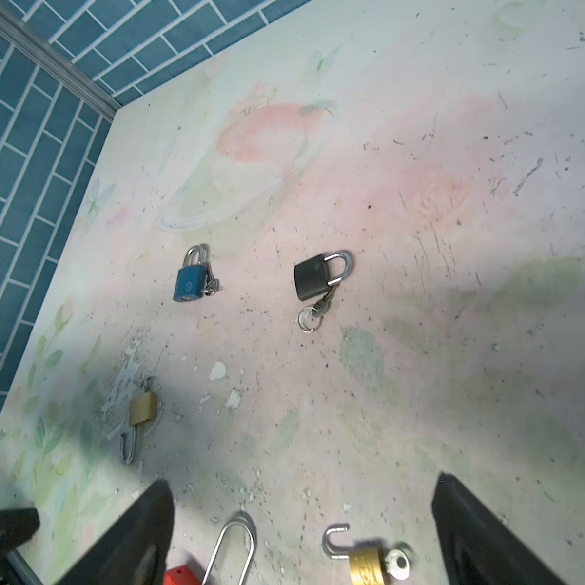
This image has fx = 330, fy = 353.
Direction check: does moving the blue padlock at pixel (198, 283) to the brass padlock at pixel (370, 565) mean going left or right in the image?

right

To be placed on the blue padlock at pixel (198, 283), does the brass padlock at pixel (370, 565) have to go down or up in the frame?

up

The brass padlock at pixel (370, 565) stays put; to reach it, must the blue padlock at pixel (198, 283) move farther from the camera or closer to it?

closer

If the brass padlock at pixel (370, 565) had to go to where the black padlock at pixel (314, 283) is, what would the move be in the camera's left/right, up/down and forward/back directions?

left by 1.1 in, up by 6.4 in, forward by 3.1 in

